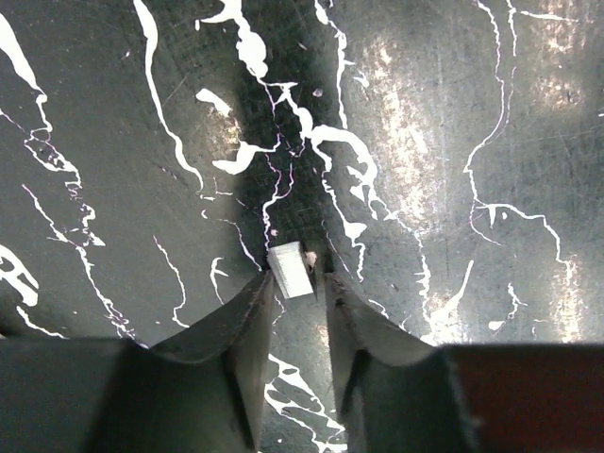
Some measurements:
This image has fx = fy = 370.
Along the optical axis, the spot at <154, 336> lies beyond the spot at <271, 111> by 1.9 in.
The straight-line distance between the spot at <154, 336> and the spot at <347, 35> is 5.8 in.
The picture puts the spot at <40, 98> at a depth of 4.6 in.
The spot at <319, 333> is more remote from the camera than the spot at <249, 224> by 1.1 in.
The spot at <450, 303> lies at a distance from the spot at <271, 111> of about 4.3 in.
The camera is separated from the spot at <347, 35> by 4.3 in.
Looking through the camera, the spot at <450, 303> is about 6.2 in away.
